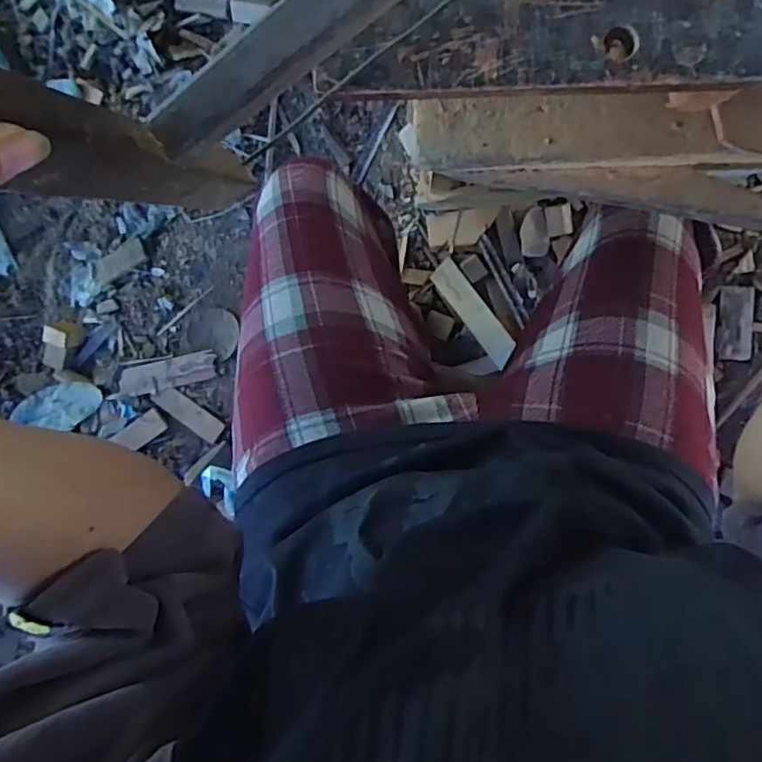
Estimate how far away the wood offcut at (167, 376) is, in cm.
108.7
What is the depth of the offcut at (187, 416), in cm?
108.1
